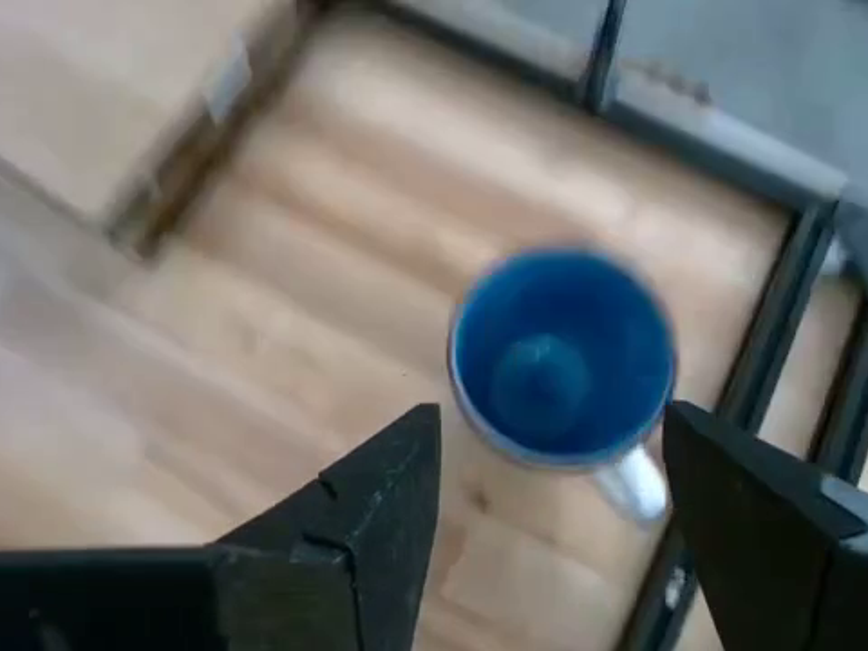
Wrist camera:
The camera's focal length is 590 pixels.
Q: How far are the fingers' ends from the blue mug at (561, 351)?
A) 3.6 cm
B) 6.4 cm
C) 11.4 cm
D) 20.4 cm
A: D) 20.4 cm
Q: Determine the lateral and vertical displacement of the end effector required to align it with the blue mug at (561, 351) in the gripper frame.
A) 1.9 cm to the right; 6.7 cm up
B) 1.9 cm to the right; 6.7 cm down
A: B) 1.9 cm to the right; 6.7 cm down
